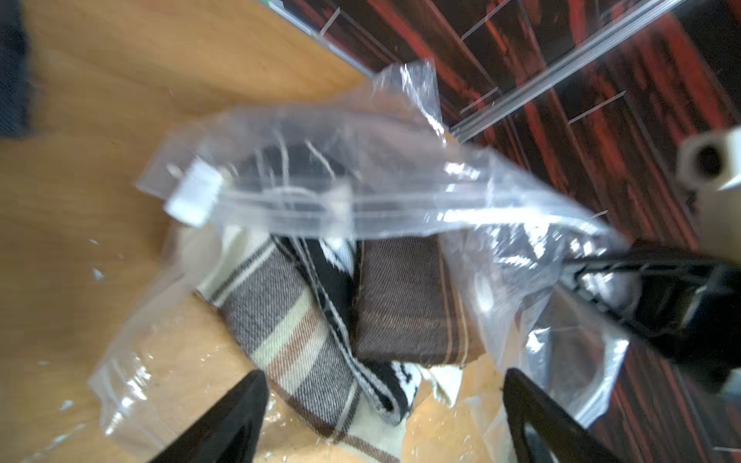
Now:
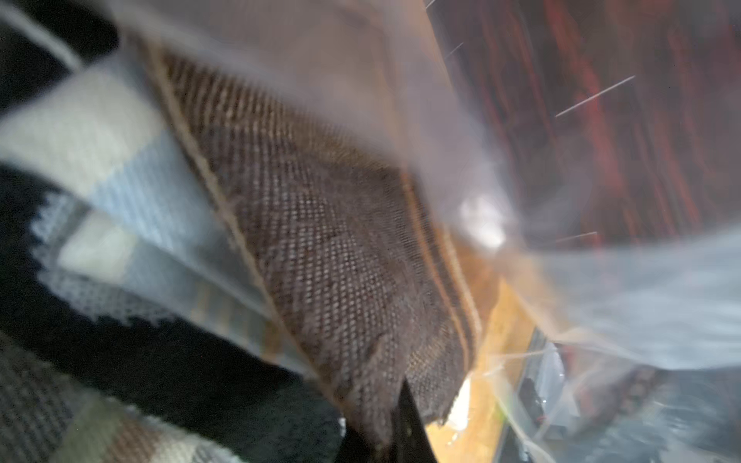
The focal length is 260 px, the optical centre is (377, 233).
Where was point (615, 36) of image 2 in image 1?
[589, 185]
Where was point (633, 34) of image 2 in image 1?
[601, 186]
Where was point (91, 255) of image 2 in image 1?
[343, 262]
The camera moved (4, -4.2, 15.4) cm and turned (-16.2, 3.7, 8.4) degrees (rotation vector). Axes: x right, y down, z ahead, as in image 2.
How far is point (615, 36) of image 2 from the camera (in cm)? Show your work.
Same point in image 1: (589, 185)
Lens distortion: small, but non-square pixels can throw off triangulation
Depth ≈ 41.7 cm
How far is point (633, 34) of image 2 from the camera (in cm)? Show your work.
Same point in image 1: (601, 186)
Lens distortion: small, but non-square pixels can throw off triangulation
Depth ≈ 40.7 cm
